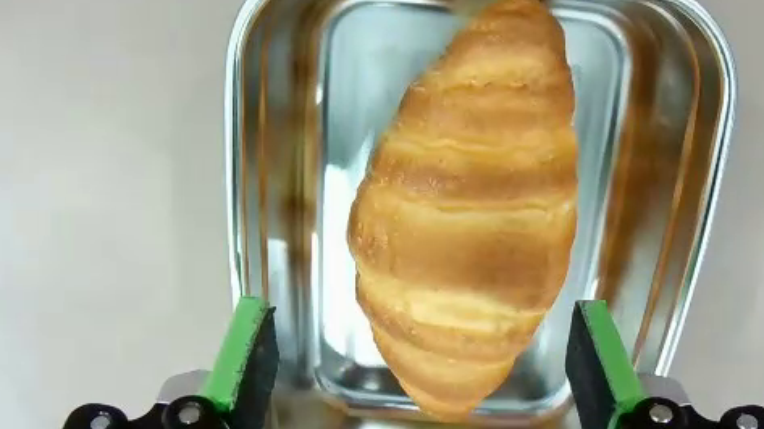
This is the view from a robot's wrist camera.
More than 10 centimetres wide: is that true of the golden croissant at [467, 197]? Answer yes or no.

No

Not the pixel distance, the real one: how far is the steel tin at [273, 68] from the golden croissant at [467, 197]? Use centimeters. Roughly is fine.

6 centimetres

